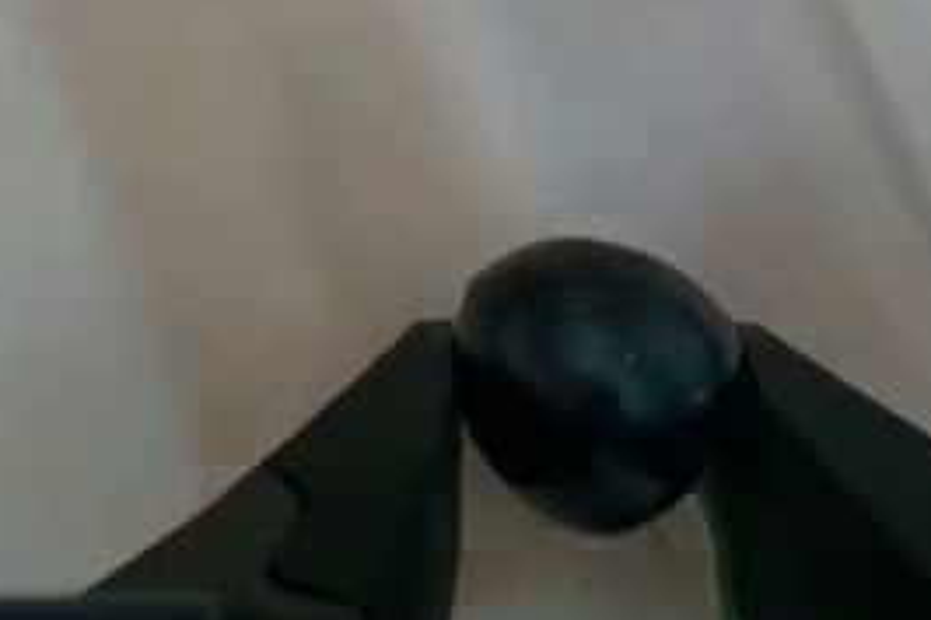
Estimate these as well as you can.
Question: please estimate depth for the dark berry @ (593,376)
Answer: Approximately 89 mm

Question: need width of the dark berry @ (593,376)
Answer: Approximately 22 mm

